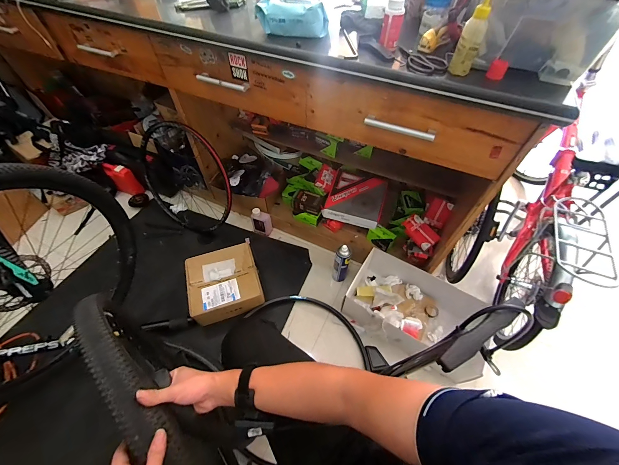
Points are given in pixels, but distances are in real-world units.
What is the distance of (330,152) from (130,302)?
1.19 metres

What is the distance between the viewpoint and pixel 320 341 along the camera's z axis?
3.434 ft

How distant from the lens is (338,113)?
77.8 cm

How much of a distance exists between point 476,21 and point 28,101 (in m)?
2.29

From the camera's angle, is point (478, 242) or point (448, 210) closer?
point (478, 242)

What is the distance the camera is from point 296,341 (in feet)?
3.67

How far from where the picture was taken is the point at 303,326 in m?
1.15

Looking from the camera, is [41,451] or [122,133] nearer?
[41,451]

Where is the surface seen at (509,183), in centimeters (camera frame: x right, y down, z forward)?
(136.8, -33.6, 181.1)

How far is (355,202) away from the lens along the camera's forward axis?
1222 mm

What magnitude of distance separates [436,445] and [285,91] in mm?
847

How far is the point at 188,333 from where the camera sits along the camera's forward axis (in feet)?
3.78

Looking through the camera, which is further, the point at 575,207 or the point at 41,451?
the point at 41,451

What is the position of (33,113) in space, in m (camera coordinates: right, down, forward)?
(-1.648, -0.707, 1.580)

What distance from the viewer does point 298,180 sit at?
140.4 centimetres

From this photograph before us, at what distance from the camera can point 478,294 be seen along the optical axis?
139.2cm

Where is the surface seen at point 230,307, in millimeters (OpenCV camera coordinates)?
(-318, 300, 1063)

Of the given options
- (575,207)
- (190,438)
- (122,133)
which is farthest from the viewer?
(122,133)

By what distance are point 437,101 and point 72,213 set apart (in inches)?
78.60

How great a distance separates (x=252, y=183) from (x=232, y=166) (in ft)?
0.50

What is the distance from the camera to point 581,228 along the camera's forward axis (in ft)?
2.64

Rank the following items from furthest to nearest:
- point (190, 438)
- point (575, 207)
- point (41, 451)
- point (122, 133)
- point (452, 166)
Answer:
point (122, 133)
point (41, 451)
point (575, 207)
point (452, 166)
point (190, 438)

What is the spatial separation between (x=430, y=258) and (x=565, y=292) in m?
0.42
